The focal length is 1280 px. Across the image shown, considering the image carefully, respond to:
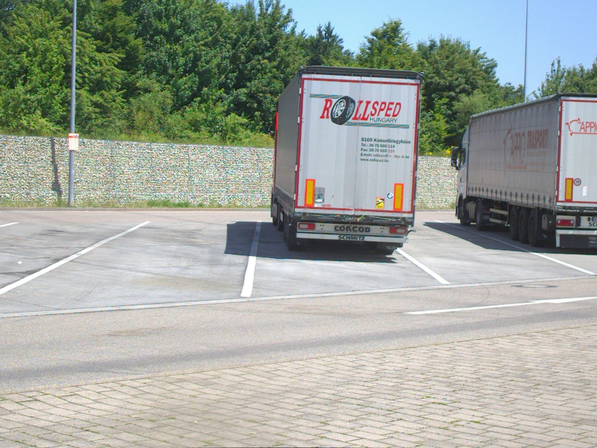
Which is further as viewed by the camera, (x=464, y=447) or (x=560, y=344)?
(x=560, y=344)

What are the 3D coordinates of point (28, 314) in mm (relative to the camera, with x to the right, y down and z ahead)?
(-3375, 1125, 15920)

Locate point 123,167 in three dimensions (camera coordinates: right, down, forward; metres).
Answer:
(-6.88, -2.20, 50.21)

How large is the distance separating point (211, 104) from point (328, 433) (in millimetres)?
50229

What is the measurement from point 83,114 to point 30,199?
376 centimetres

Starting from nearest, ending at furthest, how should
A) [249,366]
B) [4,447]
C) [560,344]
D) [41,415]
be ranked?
[4,447] < [41,415] < [249,366] < [560,344]

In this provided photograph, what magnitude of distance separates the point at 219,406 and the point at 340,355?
3702 mm

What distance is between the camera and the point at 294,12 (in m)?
63.1

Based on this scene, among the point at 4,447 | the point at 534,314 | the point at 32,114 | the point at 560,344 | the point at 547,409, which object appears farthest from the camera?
the point at 32,114

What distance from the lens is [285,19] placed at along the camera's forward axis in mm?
61744

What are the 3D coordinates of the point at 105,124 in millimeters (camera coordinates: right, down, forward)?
(-7867, -4024, 51837)

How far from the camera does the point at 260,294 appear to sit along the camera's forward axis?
19493 mm

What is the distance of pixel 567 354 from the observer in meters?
11.4

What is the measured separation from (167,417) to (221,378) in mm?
1546

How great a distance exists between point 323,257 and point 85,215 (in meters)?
16.0

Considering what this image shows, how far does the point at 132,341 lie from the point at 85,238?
57.1ft

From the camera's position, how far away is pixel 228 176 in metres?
54.2

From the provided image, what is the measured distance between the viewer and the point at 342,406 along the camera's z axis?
8.45 meters

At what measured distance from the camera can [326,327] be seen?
14.5 metres

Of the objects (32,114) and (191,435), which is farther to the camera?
(32,114)

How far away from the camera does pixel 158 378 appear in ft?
30.5

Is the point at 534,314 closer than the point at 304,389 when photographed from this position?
No

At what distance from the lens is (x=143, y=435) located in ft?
24.0
